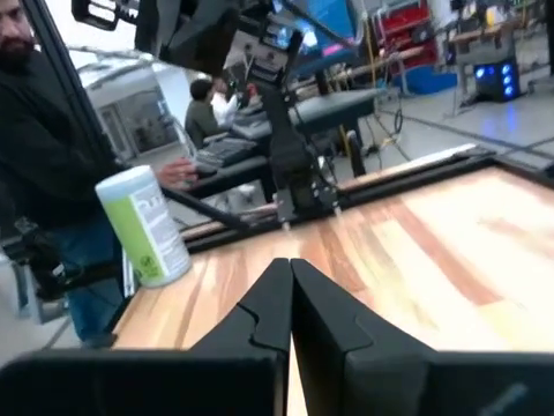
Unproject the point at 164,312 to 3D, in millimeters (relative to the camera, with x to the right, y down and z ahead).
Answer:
(-183, 169, 597)

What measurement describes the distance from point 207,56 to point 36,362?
29.0cm

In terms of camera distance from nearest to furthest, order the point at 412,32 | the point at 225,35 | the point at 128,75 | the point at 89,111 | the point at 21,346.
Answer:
1. the point at 225,35
2. the point at 89,111
3. the point at 21,346
4. the point at 128,75
5. the point at 412,32

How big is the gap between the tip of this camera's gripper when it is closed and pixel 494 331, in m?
0.353

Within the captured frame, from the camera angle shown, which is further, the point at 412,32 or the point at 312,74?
the point at 412,32

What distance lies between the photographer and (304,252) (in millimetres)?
654

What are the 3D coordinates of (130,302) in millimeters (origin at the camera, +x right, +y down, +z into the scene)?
(-267, 172, 668)

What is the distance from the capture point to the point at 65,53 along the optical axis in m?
0.671

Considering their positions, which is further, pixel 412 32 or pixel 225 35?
pixel 412 32

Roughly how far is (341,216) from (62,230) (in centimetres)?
64.4

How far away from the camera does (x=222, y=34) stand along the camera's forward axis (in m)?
0.285

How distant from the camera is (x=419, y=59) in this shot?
225.87 inches

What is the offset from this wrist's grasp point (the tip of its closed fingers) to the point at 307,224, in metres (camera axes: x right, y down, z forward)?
(0.056, 0.015, 0.649)

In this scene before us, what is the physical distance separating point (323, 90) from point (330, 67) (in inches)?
19.64

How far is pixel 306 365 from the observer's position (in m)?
0.085

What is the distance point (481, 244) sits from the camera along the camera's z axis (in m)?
0.518

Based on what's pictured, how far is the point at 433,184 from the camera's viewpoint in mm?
760

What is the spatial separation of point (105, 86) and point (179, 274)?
4508 millimetres

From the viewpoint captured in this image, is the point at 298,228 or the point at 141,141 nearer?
the point at 298,228

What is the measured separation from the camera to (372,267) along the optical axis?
21.48 inches

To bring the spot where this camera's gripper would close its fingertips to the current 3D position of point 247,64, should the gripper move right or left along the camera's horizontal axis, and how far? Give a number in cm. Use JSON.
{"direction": "left", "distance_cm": 3.0}

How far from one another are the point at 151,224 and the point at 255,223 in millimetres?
217

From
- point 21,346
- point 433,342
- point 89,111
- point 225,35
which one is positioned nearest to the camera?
point 225,35

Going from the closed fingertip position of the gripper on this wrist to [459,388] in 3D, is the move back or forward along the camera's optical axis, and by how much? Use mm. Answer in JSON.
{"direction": "back", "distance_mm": 73}

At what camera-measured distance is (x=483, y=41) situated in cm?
500.3

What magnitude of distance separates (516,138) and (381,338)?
3912 millimetres

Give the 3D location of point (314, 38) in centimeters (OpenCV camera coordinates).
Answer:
(11.0, -50.6, 113.2)
